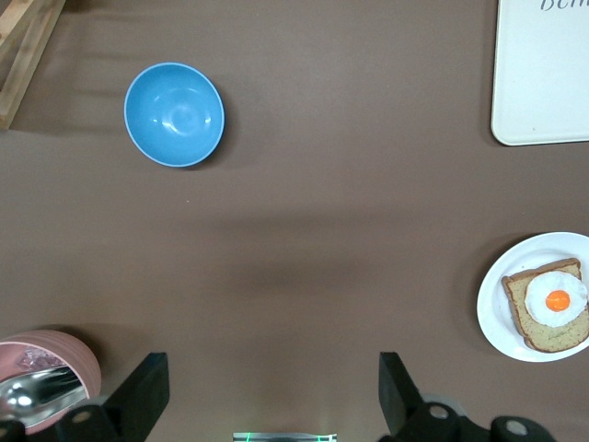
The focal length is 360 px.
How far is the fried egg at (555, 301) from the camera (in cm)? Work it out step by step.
Real size ≈ 9.0 cm
Edge pixels: (551, 326), (560, 272)
Apparent size = √((560 − 551)² + (326 − 272)²) = 55 px
Distance = focal length × real size / apparent size = 360 × 9.0 / 55 = 58.9 cm
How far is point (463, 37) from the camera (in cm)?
49.9
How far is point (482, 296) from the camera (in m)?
0.569
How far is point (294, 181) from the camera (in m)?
0.550
